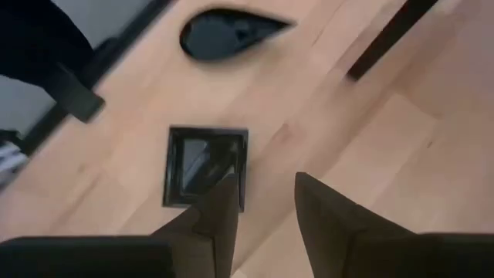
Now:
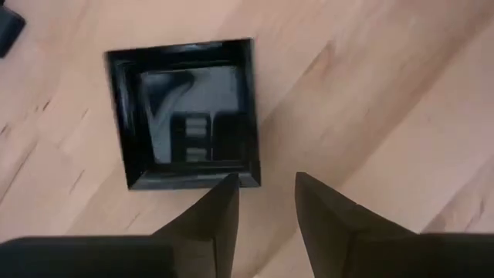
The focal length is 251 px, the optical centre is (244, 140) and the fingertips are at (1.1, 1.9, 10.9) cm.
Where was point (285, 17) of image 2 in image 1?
[260, 108]
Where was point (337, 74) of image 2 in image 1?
[290, 141]
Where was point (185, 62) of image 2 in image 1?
[209, 136]
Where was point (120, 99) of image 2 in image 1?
[169, 153]
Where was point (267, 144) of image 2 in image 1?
[249, 182]
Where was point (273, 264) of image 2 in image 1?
[251, 261]
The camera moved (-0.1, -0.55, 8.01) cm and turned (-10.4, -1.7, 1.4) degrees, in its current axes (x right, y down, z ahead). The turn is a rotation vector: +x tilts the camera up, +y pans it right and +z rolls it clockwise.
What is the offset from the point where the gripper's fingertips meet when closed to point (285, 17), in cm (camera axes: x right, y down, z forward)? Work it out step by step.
Same point in image 1: (260, 108)
Lens distortion: small
With the camera's turn undone = (260, 108) rotated by (10.4, 1.7, -1.4) degrees = (267, 59)
Parallax in y = 59 - 17 = 42 px
Pixels from centre = 59 - 140 = -81 px
Depth = (focal length · move down - pixels from centre · move ahead) / parallax = (251 · (-0.55) - (-81) · 8.01) / 42 = (-138.05 - (-648.81)) / 42 = 510.76 / 42 = 12.2 cm
Right of the camera = (x - centre x) · depth / focal length = (285 - 244) · 12.2 / 251 = 2.0 cm
Down from the camera = (y - centre y) · depth / focal length = (17 - 140) · 12.2 / 251 = -6.0 cm
From the fingertips = (right, down, depth) - fingertips = (2.0, -6.0, 12.2) - (1.1, 1.9, 10.9) = (0.9, -7.9, 1.3) cm
Is that point where the fingertips would close? no
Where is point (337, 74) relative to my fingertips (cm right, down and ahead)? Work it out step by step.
Same point in image 1: (290, 141)
Lens distortion: small
With the camera's turn undone = (290, 141) rotated by (10.4, 1.7, -1.4) degrees = (298, 94)
Parallax in x = 298 - 337 = -39 px
Pixels from centre = 298 - 244 = 54 px
Depth = (focal length · move right - pixels from centre · move ahead) / parallax = (251 · (-0.1) - 54 · 8.01) / (-39) = (-25.1 - 432.54) / (-39) = -457.64 / (-39) = 11.7 cm
Right of the camera = (x - centre x) · depth / focal length = (337 - 244) · 11.7 / 251 = 4.3 cm
Down from the camera = (y - centre y) · depth / focal length = (74 - 140) · 11.7 / 251 = -3.1 cm
From the fingertips = (right, down, depth) - fingertips = (4.3, -3.1, 11.7) - (1.1, 1.9, 10.9) = (3.2, -5.0, 0.8) cm
Is that point where the fingertips would close? no
